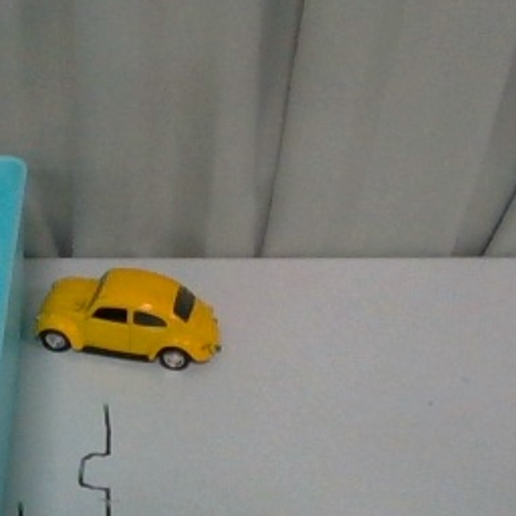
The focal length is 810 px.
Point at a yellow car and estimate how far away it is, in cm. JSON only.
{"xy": [130, 311], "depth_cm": 44.3}
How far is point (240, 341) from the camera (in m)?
0.48
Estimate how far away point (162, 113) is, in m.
0.48
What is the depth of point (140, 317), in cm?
44.2
